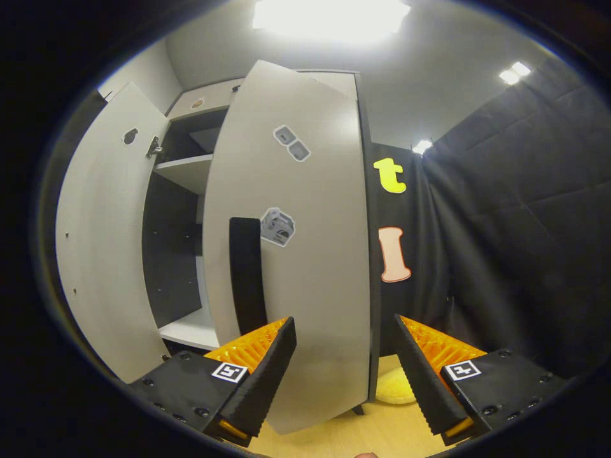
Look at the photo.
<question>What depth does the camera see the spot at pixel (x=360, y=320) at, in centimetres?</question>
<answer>29.1</answer>
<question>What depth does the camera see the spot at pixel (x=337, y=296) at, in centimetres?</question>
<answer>28.5</answer>
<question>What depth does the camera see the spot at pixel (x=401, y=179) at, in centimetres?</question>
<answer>100.2</answer>
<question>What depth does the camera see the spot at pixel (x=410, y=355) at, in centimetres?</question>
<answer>8.5</answer>
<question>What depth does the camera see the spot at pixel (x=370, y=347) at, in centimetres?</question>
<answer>29.0</answer>
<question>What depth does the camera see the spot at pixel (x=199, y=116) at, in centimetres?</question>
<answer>40.5</answer>
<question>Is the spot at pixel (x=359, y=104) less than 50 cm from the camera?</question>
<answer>Yes.</answer>
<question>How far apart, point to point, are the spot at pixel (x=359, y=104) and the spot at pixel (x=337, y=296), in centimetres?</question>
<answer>43.1</answer>
